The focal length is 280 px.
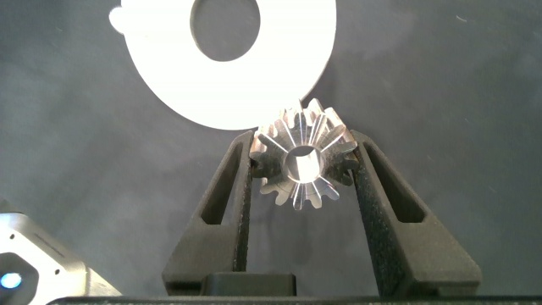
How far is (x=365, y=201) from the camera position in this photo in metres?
0.10

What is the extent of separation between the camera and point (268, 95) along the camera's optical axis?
181 millimetres

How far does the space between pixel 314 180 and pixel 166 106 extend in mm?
140

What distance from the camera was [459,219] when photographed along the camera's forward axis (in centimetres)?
19.7

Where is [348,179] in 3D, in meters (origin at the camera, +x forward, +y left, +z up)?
(0.108, -0.029, -0.010)

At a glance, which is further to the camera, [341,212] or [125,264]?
[125,264]

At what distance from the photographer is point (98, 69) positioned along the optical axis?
0.20m

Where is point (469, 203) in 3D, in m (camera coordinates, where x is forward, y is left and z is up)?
(0.193, -0.138, -0.036)

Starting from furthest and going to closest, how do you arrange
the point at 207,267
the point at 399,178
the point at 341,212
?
the point at 341,212
the point at 399,178
the point at 207,267

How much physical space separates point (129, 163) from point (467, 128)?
24.5cm

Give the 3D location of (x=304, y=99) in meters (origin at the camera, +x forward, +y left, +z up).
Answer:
(0.186, -0.020, 0.036)

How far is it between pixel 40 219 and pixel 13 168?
0.158 ft

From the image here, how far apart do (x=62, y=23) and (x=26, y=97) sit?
66 millimetres

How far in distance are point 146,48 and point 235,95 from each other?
0.220 feet

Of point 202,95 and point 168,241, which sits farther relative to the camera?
point 168,241

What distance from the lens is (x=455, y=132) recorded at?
0.18 meters

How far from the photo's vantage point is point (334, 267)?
22.0 cm

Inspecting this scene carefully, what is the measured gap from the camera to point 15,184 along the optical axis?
23.3 cm

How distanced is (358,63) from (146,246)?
0.22m

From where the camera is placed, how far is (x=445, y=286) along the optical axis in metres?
0.06

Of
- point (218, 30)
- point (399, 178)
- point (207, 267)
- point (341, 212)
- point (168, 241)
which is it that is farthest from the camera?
point (168, 241)

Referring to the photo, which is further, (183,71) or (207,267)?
(183,71)

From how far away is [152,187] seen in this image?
219 mm
